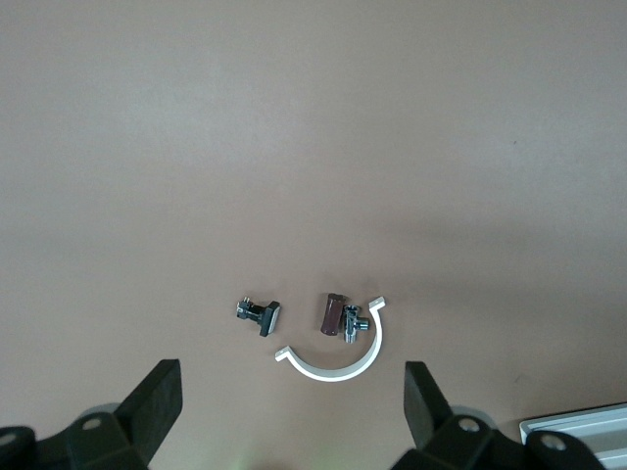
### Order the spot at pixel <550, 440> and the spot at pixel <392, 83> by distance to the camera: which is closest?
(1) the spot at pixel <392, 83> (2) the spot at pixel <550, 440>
2

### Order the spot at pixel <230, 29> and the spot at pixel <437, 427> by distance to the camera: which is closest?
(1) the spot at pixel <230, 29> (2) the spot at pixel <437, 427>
2

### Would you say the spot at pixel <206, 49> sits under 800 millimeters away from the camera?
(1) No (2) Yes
2

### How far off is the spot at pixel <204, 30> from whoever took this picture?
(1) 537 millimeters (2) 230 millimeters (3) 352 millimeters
1

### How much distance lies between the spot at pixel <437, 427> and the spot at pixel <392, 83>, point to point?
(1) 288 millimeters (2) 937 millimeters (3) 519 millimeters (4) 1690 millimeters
3

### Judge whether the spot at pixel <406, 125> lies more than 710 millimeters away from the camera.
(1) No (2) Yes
1

